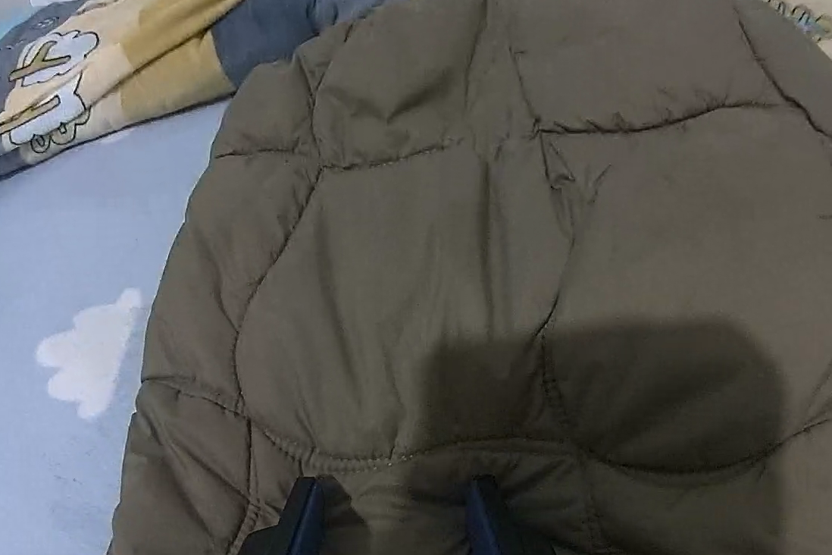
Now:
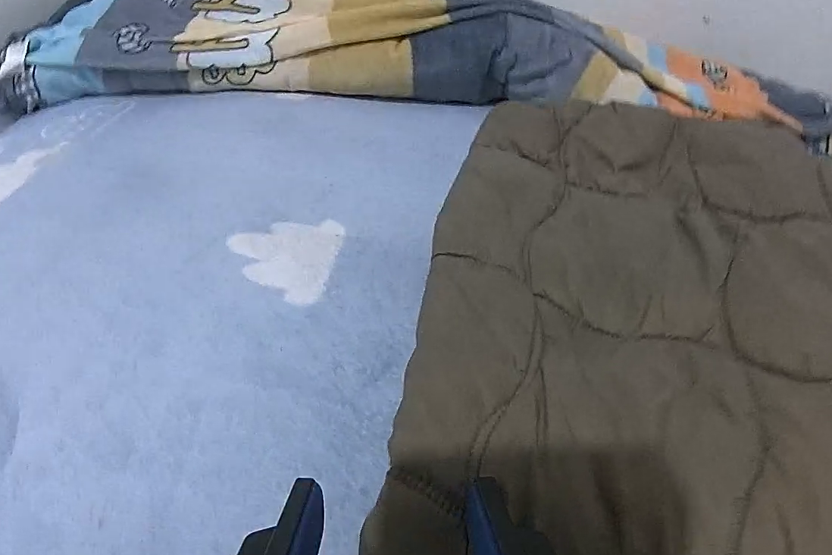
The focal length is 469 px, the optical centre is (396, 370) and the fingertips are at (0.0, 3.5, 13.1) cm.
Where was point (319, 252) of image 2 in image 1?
[113, 339]
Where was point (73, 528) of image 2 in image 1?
out of view
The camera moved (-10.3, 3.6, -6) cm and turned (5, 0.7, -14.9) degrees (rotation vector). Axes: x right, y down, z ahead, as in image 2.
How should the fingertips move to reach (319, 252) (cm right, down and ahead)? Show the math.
In image 1: (113, 339)
Lens distortion: too large to triangulate
Depth by eye ≈ 28.1 cm
Right of the camera ≈ -4.8 cm
Down from the camera ≈ -7.3 cm
From the fingertips = (right, down, depth) − fingertips = (-4.8, -7.3, 28.1) − (0.0, 3.5, 13.1) = (-4.8, -10.8, 15.0) cm
Would the fingertips close on that exact spot? no
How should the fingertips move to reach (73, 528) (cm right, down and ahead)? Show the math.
In image 1: out of view, so can't triangulate
Depth by eye ≈ 16.1 cm
Right of the camera ≈ -14.2 cm
Down from the camera ≈ 6.9 cm
From the fingertips = (right, down, depth) − fingertips = (-14.2, 6.9, 16.1) − (0.0, 3.5, 13.1) = (-14.2, 3.4, 3.0) cm
Would the fingertips close on that exact spot? no
